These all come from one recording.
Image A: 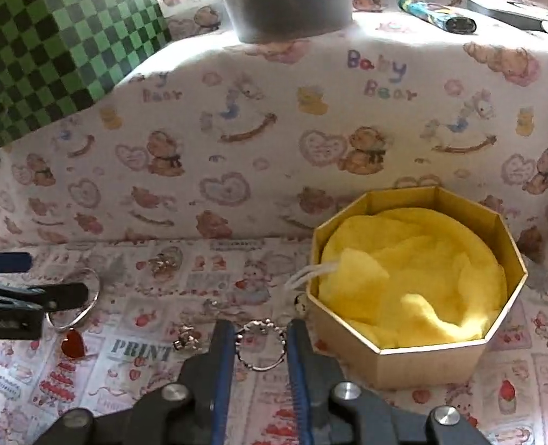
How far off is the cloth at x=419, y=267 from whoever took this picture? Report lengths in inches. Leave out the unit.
7.2
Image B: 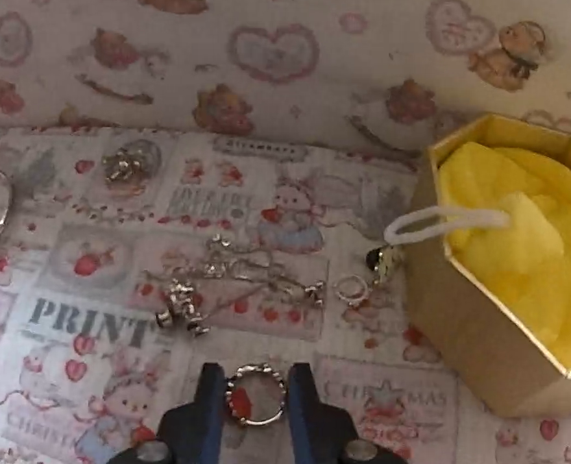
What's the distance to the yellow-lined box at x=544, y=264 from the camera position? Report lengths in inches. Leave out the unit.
3.9
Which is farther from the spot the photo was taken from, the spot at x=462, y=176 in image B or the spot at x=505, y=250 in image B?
spot at x=462, y=176 in image B
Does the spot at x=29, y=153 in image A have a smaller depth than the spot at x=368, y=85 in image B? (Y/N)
N
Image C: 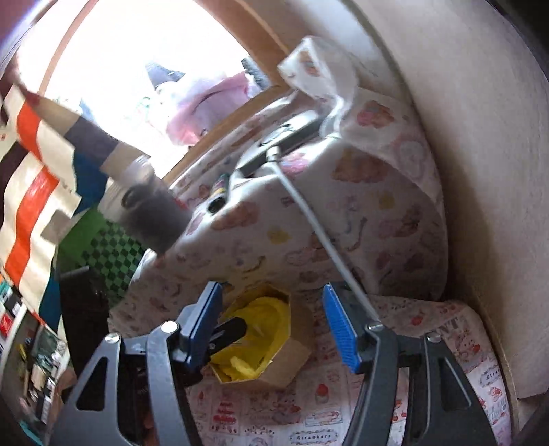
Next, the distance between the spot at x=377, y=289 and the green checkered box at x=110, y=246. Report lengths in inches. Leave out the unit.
15.0
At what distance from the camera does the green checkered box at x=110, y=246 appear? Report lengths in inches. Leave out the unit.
10.3
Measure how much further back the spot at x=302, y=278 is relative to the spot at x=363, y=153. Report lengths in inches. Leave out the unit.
3.6
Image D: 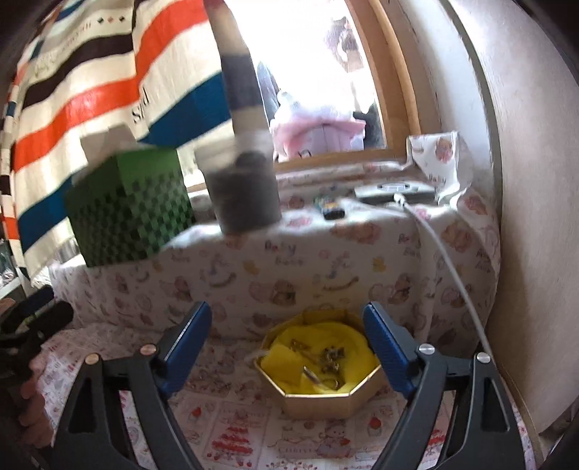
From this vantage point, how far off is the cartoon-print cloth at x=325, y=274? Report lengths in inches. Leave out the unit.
8.4
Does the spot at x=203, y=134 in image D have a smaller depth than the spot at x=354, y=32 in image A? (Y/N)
N
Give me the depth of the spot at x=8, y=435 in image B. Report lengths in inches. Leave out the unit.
4.0
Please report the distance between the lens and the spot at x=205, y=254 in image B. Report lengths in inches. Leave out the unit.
5.9
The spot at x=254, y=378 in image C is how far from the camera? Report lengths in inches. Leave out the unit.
5.7
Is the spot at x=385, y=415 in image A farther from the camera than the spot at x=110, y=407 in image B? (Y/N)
N
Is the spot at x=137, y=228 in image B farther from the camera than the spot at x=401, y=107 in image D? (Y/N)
N
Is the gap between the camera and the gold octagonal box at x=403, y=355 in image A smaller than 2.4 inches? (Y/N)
N
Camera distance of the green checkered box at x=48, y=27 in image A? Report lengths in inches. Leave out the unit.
4.9
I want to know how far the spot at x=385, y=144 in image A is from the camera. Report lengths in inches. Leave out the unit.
7.2
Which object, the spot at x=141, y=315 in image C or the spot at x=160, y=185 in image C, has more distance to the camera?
spot at x=141, y=315 in image C
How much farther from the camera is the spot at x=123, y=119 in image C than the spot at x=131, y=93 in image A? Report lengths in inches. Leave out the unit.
14.3
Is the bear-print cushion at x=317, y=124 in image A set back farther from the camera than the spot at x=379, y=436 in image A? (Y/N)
Y
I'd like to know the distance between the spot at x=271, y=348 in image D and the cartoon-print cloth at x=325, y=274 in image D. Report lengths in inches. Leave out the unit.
3.5
